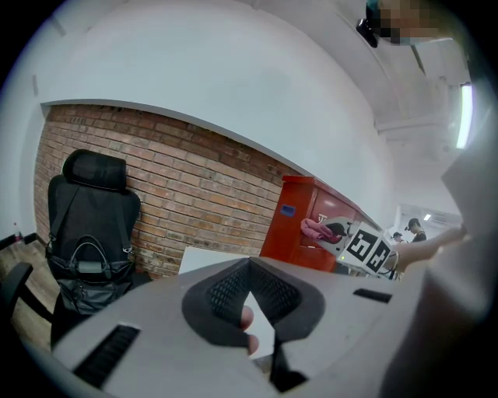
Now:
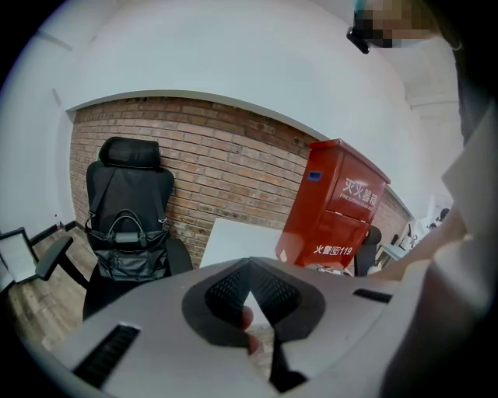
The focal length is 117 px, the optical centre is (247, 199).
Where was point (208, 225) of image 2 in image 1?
[177, 253]
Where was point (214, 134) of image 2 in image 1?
[187, 157]
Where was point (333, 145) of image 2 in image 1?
[307, 183]
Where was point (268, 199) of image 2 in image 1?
[240, 226]
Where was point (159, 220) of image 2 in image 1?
[124, 249]
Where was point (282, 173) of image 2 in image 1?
[255, 200]
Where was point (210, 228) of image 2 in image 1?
[180, 256]
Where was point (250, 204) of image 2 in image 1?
[223, 232]
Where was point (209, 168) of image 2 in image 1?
[179, 193]
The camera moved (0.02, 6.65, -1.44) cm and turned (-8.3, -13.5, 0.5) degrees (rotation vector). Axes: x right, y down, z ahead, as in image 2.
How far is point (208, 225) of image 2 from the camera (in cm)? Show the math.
Same point in image 1: (177, 253)
Lens distortion: too large to triangulate
Estimated depth ≈ 79.5 cm
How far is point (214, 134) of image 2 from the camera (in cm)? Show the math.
Same point in image 1: (187, 157)
Lens distortion: too large to triangulate
Estimated depth ≈ 64.3 cm
